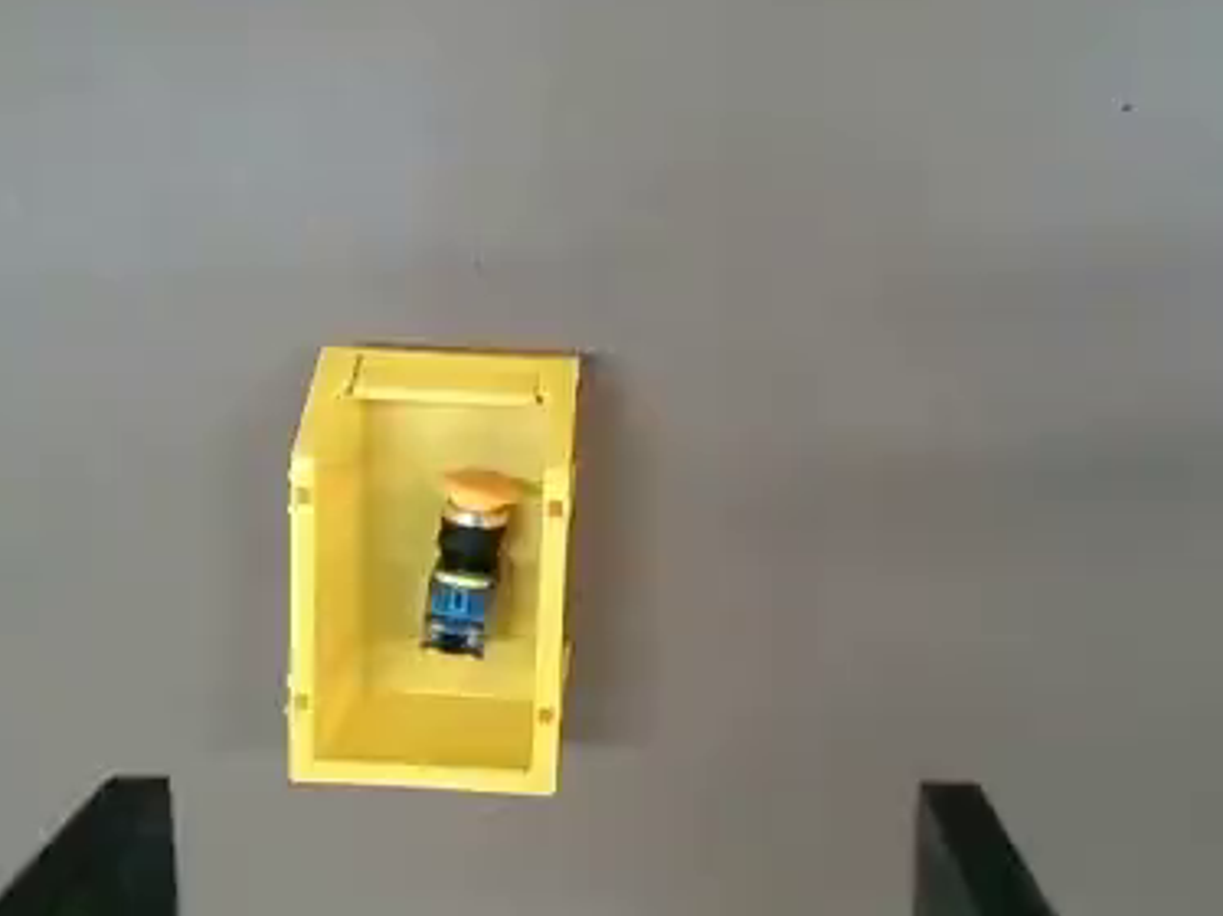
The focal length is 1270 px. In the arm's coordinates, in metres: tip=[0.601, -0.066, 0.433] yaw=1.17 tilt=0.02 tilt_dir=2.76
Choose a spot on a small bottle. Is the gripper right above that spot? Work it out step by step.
Small bottle: pixel (465, 557)
Where the gripper would land: (619, 400)
Offset right in the image ≈ -0.067 m
Offset up in the image ≈ -0.067 m
Image right, in the arm's axes = (cos(yaw), sin(yaw)) = (cos(1.17), sin(1.17)) = (0.390, 0.921)
Image up, in the arm's axes = (-sin(yaw), cos(yaw)) = (-0.921, 0.390)
Move = offset right × image right + offset up × image up = -0.067 × (0.390, 0.921) + (-0.067) × (-0.921, 0.390) = (0.036, -0.088) m
Target = tip + move = (0.601, -0.066) + (0.036, -0.088) = (0.637, -0.154) m
Length of the move = √(0.036² + (-0.088)²) = 0.095 m
Lined up (within 0.02 m)? 0.095 ≥ 0.02, so no
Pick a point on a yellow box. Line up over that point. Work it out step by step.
Yellow box: pixel (325, 570)
Where the gripper would land: (619, 400)
Offset right in the image ≈ -0.126 m
Offset up in the image ≈ -0.067 m
Image right, in the arm's axes = (cos(yaw), sin(yaw)) = (cos(1.17), sin(1.17)) = (0.390, 0.921)
Image up, in the arm's axes = (-sin(yaw), cos(yaw)) = (-0.921, 0.390)
Move = offset right × image right + offset up × image up = -0.126 × (0.390, 0.921) + (-0.067) × (-0.921, 0.390) = (0.013, -0.142) m
Target = tip + move = (0.601, -0.066) + (0.013, -0.142) = (0.614, -0.208) m
Length of the move = √(0.013² + (-0.142)²) = 0.143 m
Already lined up (within 0.02 m)? 0.143 ≥ 0.02, so no
